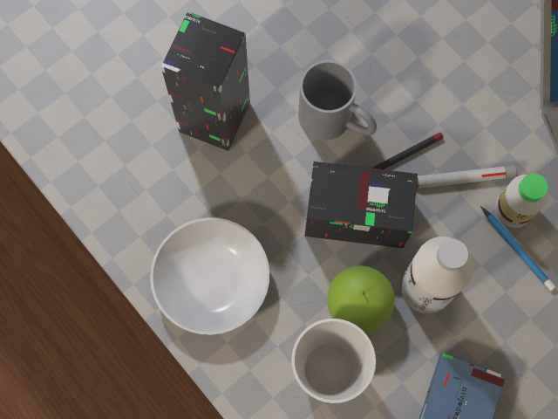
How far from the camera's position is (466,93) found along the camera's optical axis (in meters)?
1.184

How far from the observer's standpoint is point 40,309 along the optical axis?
5.917 feet

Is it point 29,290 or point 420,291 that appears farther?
point 29,290

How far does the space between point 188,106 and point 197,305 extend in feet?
0.763

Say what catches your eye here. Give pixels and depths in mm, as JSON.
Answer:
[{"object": "bottle", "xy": [521, 200], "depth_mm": 1064}]

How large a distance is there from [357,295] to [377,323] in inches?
1.63

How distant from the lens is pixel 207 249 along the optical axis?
3.682 ft

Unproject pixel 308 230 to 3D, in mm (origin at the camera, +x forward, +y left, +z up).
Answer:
(1101, -34, -24)

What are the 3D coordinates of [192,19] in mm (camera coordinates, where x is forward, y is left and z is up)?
(998, 92, 201)

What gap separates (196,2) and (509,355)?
0.590m

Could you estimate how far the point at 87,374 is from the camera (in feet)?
5.805

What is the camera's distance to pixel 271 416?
107.3 cm

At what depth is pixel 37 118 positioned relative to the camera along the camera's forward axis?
1.173 meters

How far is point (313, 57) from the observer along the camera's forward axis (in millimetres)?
1197

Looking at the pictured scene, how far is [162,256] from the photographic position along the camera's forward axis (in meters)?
1.098

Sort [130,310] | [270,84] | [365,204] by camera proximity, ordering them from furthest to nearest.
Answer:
[130,310], [270,84], [365,204]

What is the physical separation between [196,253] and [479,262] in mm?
339
